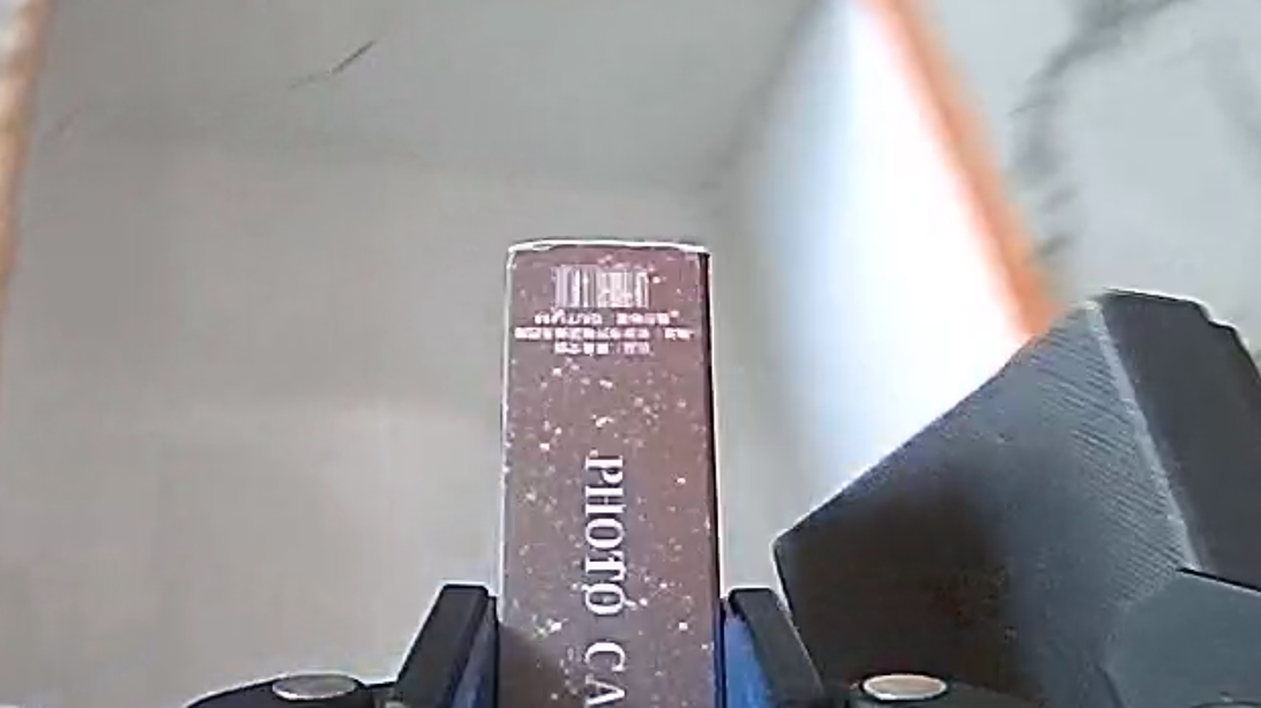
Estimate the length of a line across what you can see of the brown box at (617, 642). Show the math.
True size ≈ 1.9 cm
Edges: (501, 642), (714, 642)
Apparent size = 714 - 501 = 213 px
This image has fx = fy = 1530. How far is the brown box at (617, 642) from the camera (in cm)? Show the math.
Depth = focal length * true size / apparent size = 1530 * 1.9 / 213 = 13.6 cm
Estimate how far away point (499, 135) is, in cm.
43.1
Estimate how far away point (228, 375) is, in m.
0.380
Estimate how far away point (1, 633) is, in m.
0.315
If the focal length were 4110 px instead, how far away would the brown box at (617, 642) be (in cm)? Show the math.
Depth = focal length * true size / apparent size = 4110 * 1.9 / 213 = 36.7 cm
